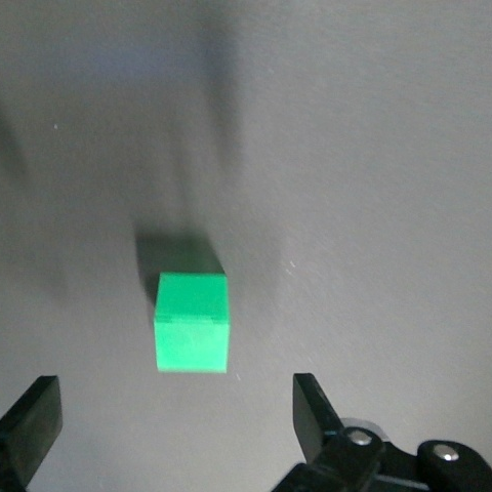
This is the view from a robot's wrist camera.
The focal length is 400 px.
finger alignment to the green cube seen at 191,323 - Right by 5 millimeters, up by 27 millimeters.
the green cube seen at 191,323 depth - 182 millimeters.
